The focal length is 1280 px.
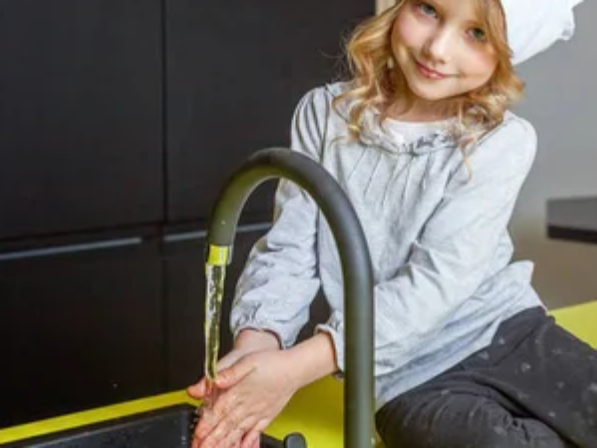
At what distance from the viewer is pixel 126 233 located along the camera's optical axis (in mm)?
2441

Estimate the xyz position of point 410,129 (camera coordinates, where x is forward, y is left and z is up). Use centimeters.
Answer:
(137, -12, 10)

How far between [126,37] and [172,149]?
0.23 meters

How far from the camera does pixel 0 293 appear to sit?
228 cm

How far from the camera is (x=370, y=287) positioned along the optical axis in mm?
873

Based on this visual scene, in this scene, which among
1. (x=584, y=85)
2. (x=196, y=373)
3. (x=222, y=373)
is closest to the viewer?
(x=222, y=373)

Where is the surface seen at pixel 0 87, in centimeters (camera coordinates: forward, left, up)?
(223, 50, 23)

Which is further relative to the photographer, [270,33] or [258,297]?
[270,33]

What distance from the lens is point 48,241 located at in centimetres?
234

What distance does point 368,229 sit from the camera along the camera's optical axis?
4.50 ft

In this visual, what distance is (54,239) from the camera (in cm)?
235

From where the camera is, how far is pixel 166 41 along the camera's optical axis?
2415 millimetres

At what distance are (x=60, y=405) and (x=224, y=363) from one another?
120cm

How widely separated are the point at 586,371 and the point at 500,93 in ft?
1.01

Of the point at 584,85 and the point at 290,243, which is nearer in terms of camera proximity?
the point at 290,243

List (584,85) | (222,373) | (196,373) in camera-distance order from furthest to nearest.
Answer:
(584,85)
(196,373)
(222,373)

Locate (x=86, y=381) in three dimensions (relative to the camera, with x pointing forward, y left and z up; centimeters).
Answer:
(239, 38, -29)

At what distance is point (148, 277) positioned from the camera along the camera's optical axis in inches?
96.4

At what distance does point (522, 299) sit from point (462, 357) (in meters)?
0.11

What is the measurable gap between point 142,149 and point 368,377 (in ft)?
5.25

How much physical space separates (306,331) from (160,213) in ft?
1.17

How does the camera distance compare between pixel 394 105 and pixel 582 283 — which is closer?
pixel 394 105

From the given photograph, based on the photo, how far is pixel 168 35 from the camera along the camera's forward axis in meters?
2.42
